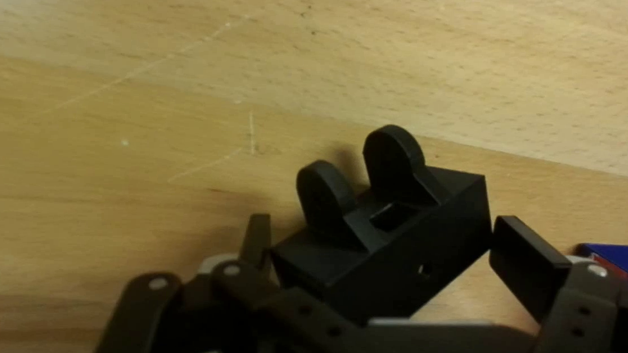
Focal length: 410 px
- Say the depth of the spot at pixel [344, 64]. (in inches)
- Its depth is about 6.3in.
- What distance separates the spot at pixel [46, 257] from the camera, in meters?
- Looks like 0.165m.
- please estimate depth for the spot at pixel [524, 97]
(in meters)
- Roughly 0.179m from the viewpoint.
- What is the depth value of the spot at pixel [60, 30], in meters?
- It's 0.140m away.
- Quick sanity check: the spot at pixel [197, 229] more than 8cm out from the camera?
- Yep.
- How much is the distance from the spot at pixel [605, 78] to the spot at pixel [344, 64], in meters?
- About 0.117m.
